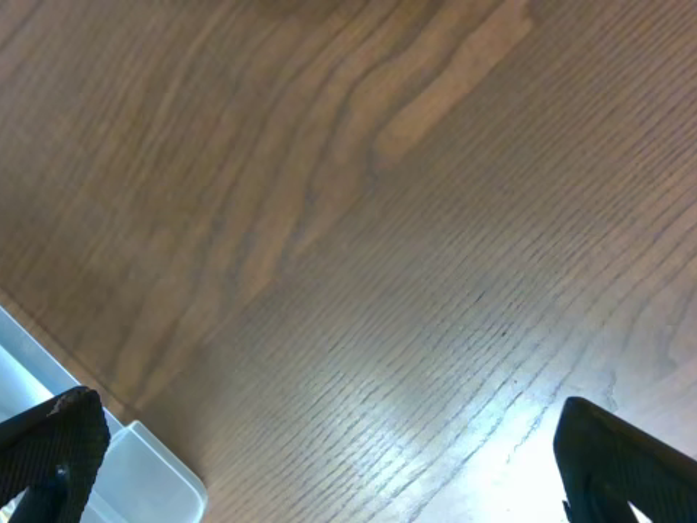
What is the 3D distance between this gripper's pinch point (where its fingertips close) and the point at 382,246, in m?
0.168

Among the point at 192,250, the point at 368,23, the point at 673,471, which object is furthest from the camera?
the point at 192,250

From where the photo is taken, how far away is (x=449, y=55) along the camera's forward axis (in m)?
0.234

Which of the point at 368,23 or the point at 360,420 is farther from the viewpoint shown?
the point at 360,420

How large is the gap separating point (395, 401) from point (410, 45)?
19.1cm

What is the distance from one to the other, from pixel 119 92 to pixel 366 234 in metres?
0.159

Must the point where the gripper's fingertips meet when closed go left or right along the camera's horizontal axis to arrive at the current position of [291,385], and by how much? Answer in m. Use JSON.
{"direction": "left", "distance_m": 0.029}

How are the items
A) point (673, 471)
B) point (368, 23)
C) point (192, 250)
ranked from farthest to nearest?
point (192, 250) > point (368, 23) > point (673, 471)

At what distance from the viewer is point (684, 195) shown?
0.235 meters

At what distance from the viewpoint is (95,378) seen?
0.292m

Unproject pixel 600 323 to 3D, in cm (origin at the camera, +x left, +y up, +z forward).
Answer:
(-13.1, -3.2, 25.1)

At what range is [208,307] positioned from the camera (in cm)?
27.4

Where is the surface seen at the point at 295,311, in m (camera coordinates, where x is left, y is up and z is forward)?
(0.030, -0.029, 0.268)

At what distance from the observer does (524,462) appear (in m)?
0.271

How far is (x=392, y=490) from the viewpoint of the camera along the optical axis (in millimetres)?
284

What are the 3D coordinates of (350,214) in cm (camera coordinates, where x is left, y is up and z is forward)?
(-0.1, 2.5, 25.4)

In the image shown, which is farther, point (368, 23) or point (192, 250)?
point (192, 250)

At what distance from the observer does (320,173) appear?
0.252 meters

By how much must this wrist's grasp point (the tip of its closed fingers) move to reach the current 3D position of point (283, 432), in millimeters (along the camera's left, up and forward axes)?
(34, -69, 189)

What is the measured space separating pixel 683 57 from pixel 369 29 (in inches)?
5.76

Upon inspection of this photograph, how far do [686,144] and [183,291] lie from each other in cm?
27.2

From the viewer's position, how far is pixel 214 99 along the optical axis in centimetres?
25.0

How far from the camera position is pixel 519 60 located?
0.759ft

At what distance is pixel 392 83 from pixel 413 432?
0.632 ft

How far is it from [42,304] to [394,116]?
242 millimetres

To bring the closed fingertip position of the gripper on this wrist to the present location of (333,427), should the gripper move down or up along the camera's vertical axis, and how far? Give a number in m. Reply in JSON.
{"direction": "down", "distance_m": 0.064}
